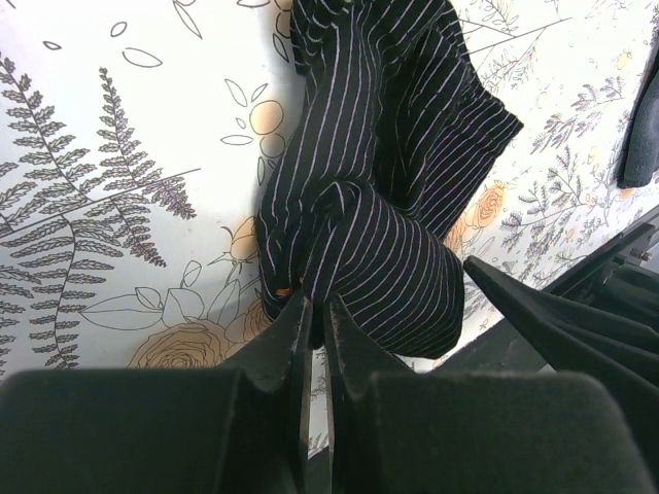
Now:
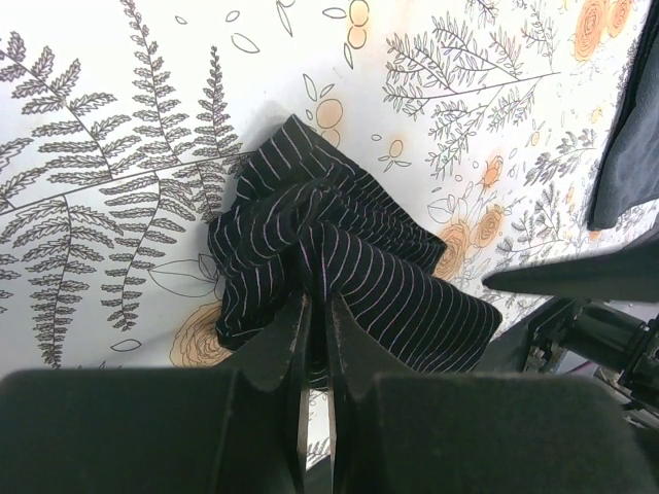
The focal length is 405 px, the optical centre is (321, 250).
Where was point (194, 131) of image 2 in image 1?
[99, 165]
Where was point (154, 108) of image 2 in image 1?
[44, 149]
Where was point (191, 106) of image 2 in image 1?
[89, 139]
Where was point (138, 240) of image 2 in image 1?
[60, 285]
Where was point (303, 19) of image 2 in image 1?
[211, 15]
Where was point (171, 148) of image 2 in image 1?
[76, 188]
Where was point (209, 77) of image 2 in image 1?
[105, 104]
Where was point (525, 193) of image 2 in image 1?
[533, 162]
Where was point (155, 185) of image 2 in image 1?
[67, 228]
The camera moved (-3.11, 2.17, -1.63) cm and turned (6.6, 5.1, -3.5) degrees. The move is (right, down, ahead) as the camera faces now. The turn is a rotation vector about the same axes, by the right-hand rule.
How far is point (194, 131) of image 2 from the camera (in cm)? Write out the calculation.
In image 1: (99, 165)
Lens distortion: small
Without the rotation = (99, 165) rotated by (-6.6, -5.1, 3.5) degrees = (59, 195)
Disparity in x = 59 - 194 = -135 px
Pixels from centre = 59 - 321 = -262 px
Depth = (focal length * move right - pixels from centre * move ahead) / disparity = (405 * (-3.11) - (-262) * (-1.63)) / (-135) = (-1259.55 - 427.06) / (-135) = -1686.61 / (-135) = 12.5 cm
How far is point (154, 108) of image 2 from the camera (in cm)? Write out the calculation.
In image 1: (44, 149)
Lens distortion: small
Without the rotation = (44, 149) rotated by (-6.6, -5.1, 3.5) degrees = (1, 174)
Disparity in x = 1 - 154 = -153 px
Pixels from centre = 1 - 321 = -320 px
Depth = (focal length * move right - pixels from centre * move ahead) / disparity = (405 * (-3.11) - (-320) * (-1.63)) / (-153) = (-1259.55 - 521.6) / (-153) = -1781.15 / (-153) = 11.6 cm
